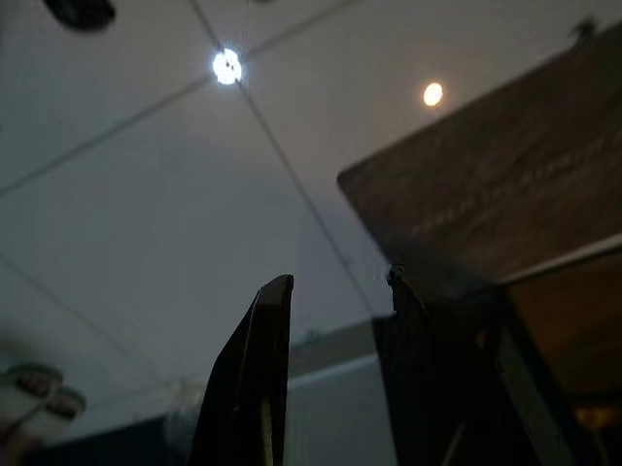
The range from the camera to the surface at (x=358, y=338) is 81.0 cm.
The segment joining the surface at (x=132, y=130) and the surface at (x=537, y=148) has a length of 59.9 cm.
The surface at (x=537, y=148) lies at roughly 58.2 cm from the camera.
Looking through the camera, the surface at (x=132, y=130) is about 57.9 cm away.
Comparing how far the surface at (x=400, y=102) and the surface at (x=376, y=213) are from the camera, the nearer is the surface at (x=400, y=102).
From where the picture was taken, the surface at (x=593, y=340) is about 85.9 cm away.
